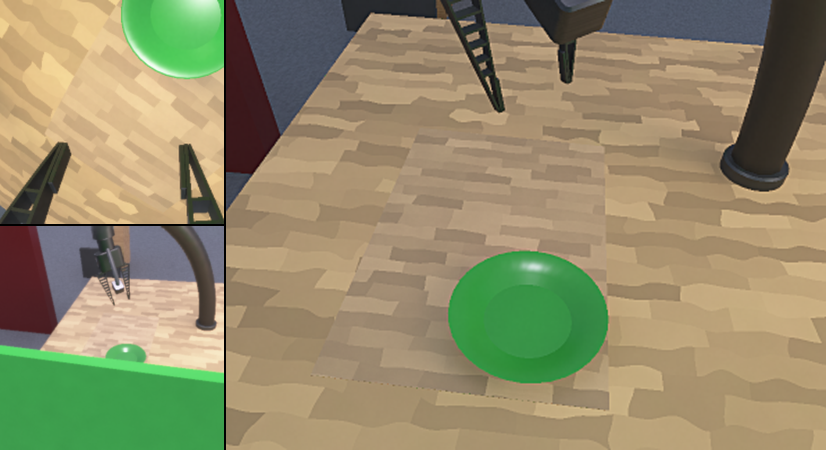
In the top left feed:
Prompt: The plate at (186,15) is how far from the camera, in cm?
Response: 30 centimeters

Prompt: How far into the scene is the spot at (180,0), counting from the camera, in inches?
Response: 12 inches

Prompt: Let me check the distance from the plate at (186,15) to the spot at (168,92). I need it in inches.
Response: 4 inches

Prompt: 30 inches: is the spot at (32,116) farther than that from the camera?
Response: no

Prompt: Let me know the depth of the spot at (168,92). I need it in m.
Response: 0.37 meters

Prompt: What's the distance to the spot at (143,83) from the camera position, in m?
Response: 0.37 meters

